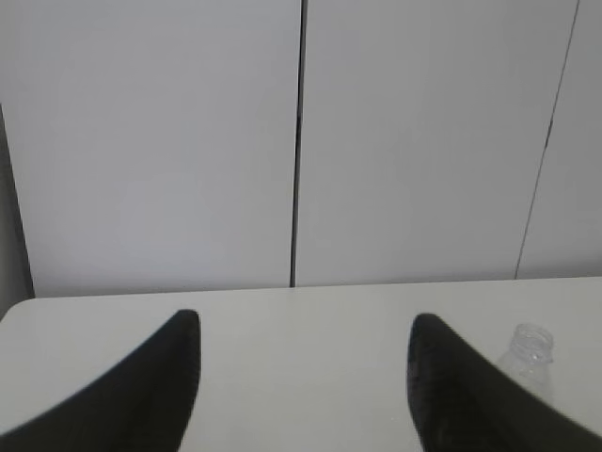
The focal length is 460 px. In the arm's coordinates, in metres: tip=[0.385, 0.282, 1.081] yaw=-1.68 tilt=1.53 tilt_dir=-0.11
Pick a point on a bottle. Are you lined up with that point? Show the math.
Bottle: pixel (525, 362)
Where the gripper would land if lowered straight down: below the image
Gap right in the image ≈ 0.185 m
Gap up in the image ≈ 0.212 m
Image right, in the arm's axes = (cos(yaw), sin(yaw)) = (cos(-1.68), sin(-1.68)) = (-0.109, -0.994)
Image up, in the arm's axes = (-sin(yaw), cos(yaw)) = (0.994, -0.109)
Move = gap right × image right + gap up × image up = 0.185 × (-0.109, -0.994) + 0.212 × (0.994, -0.109) = (0.191, -0.207) m
Goal = tip + move = (0.385, 0.282) + (0.191, -0.207) = (0.576, 0.075) m
Distance to move = √(0.191² + (-0.207)²) = 0.282 m
Lined up (within 0.02 m)? 0.282 ≥ 0.02, so no
